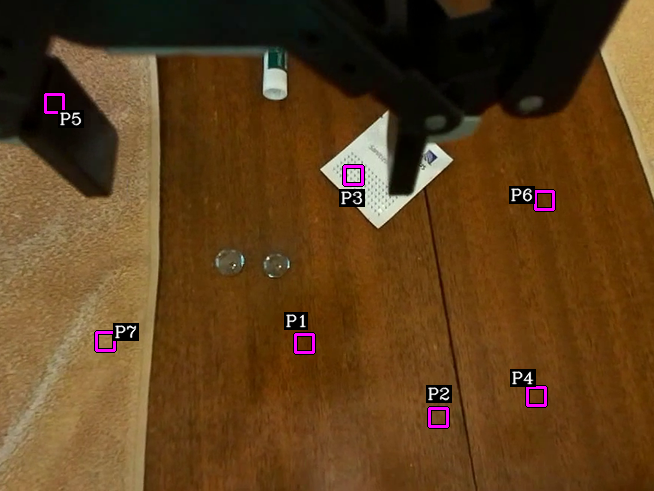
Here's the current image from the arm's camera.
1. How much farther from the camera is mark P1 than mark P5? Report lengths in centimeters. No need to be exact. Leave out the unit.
25
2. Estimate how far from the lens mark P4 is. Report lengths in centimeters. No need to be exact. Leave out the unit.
38
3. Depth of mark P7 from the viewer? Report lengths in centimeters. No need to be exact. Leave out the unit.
39
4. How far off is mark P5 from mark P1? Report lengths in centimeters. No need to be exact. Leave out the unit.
28
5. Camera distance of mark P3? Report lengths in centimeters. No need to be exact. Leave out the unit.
41
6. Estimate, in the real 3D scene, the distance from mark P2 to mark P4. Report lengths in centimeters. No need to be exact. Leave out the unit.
7
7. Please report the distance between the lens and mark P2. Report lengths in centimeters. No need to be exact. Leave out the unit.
37
